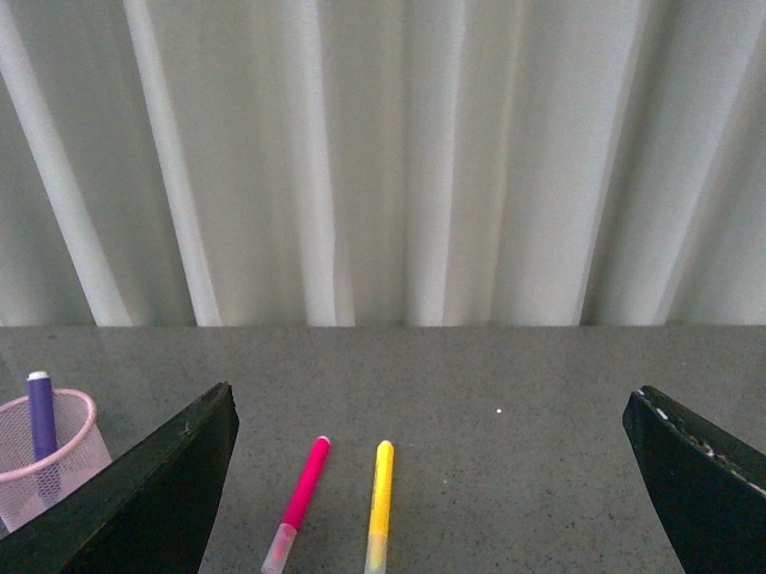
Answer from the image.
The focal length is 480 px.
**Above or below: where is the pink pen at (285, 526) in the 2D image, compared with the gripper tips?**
The pink pen at (285, 526) appears below the gripper tips in the 2D image.

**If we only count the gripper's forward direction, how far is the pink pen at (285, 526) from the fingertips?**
Measured along the approach axis, the fingertips are short of the pink pen at (285, 526) by 15.5 centimetres.

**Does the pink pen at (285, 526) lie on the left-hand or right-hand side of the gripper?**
Aligning the TCP with the pink pen at (285, 526) requires a shift to the left.

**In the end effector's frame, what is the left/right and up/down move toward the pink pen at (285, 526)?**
To center the pink pen at (285, 526) on the tool axis, the gripper moves 8.6 centimetres to the left and 27.7 centimetres down.

